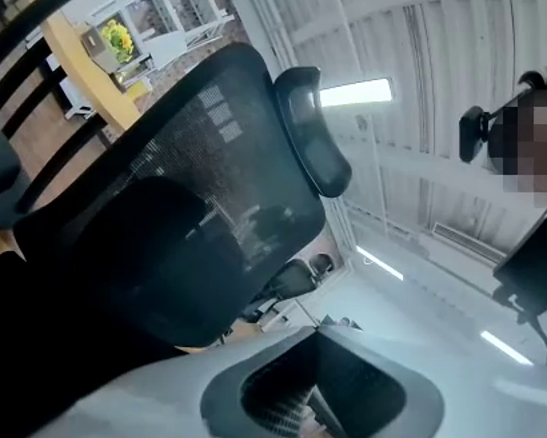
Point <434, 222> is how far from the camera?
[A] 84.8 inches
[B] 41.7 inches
[A]
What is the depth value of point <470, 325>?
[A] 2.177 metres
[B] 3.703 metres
[A]
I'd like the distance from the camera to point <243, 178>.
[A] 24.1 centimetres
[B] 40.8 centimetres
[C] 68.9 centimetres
[B]
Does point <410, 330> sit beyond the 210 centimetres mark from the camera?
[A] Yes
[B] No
[A]
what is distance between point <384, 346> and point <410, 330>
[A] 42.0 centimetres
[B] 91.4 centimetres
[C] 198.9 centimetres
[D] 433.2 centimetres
[D]
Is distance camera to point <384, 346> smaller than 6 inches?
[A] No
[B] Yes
[B]
